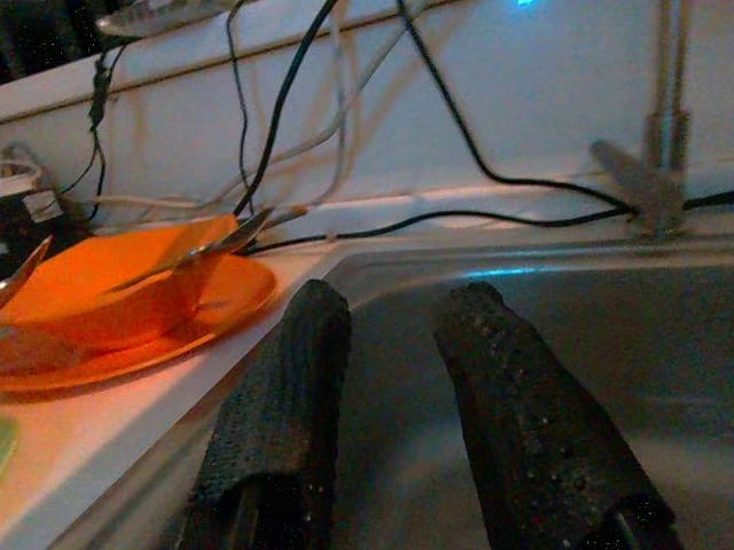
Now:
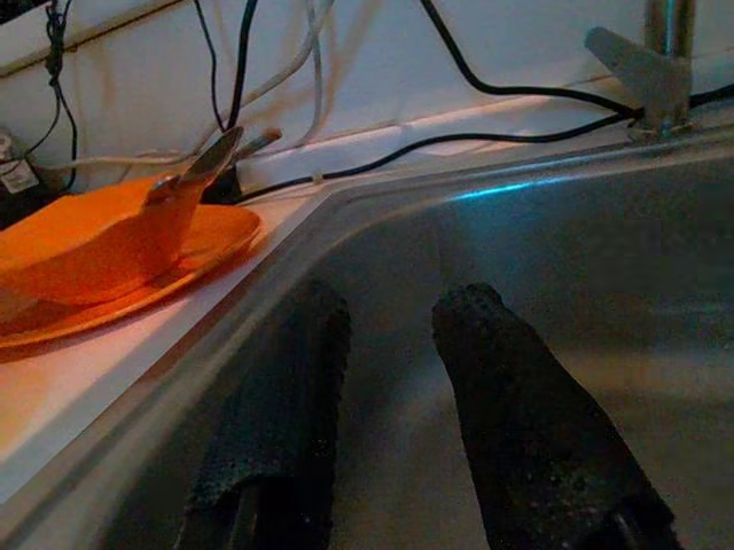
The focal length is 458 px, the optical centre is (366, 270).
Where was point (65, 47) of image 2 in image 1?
[107, 97]
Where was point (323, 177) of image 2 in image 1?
[337, 236]
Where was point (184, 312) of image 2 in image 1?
[201, 368]
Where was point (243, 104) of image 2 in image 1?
[269, 164]
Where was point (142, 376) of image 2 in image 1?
[163, 435]
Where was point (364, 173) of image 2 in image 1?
[375, 237]
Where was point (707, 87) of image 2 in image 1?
[701, 193]
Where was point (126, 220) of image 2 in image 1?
[159, 280]
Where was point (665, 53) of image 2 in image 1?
[662, 166]
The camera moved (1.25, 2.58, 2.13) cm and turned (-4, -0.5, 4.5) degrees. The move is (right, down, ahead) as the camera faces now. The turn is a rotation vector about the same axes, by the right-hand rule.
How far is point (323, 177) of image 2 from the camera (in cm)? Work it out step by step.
Same point in image 1: (337, 236)
Lens distortion: small
Without the rotation = (337, 236) rotated by (4, 0.5, -4.5) degrees = (337, 206)
Shift in y = 206 − 177 = 29 px
Pixels from centre = 206 − 270 = -64 px
Depth = (focal length × move down − pixels from centre × move ahead) / shift = (458 × 2.58 − (-64) × 2.13) / 29 = (1181.64 − (-136.32)) / 29 = 1317.96 / 29 = 45.4 cm
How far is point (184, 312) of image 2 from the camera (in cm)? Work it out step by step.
Same point in image 1: (201, 368)
Lens distortion: small
Without the rotation = (201, 368) rotated by (4, 0.5, -4.5) degrees = (214, 347)
Shift in y = 347 − 312 = 35 px
Pixels from centre = 347 − 270 = 77 px
Depth = (focal length × move down − pixels from centre × move ahead) / shift = (458 × 2.58 − 77 × 2.13) / 35 = (1181.64 − 164.01) / 35 = 1017.63 / 35 = 29.1 cm
